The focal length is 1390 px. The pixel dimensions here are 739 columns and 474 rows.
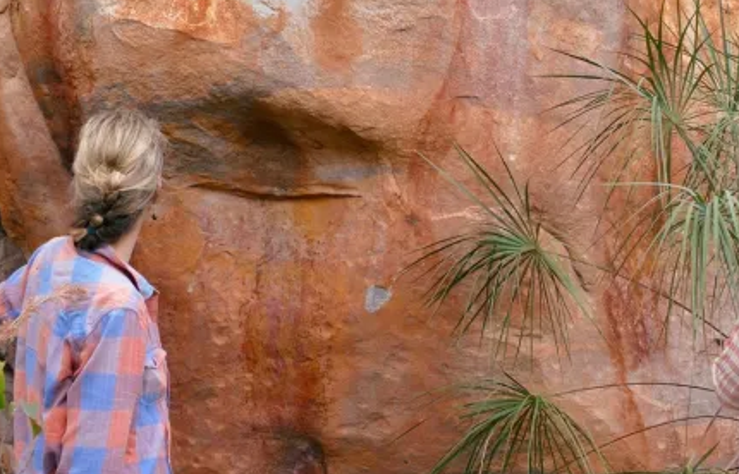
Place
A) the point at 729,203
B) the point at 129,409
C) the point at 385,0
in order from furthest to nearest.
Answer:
1. the point at 385,0
2. the point at 729,203
3. the point at 129,409

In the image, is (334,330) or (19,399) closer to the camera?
(19,399)

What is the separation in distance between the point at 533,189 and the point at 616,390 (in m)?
0.61

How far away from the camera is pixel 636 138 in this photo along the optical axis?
3.76m

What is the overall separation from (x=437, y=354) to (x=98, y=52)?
3.92ft

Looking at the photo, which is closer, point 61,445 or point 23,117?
point 61,445

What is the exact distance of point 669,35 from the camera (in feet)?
13.1

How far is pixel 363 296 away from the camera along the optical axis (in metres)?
3.76

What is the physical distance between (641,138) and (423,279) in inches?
28.2

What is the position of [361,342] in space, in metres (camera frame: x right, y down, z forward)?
(-0.02, 0.29, 3.77)

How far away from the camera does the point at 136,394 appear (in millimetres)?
2084

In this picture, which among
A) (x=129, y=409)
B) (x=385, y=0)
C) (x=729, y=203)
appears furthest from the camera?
(x=385, y=0)

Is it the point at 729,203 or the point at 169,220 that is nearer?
the point at 729,203

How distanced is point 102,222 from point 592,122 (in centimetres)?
196

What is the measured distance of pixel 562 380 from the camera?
3767mm

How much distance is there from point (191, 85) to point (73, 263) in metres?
1.52

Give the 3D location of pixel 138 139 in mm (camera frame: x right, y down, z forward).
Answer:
(-358, -151, 2168)

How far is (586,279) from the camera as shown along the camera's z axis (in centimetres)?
385

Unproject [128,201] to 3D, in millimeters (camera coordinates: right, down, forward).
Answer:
(-371, -54, 2155)

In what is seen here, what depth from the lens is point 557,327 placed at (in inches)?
148

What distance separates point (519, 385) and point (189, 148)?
3.54ft

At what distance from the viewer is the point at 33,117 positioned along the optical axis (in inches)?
151

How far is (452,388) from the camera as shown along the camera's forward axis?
146 inches
